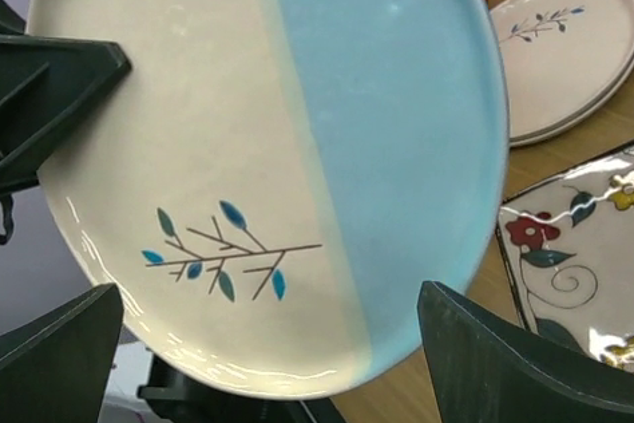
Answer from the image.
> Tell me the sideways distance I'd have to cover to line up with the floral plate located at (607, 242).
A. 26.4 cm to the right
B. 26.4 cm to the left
A. 26.4 cm to the right
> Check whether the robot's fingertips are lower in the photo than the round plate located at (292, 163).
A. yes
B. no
A. yes
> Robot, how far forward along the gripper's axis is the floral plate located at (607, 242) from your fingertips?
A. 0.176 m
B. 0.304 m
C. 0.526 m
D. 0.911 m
A. 0.176 m
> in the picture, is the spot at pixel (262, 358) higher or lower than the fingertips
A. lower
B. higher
A. lower
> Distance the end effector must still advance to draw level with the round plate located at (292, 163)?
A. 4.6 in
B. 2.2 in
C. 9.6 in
B. 2.2 in
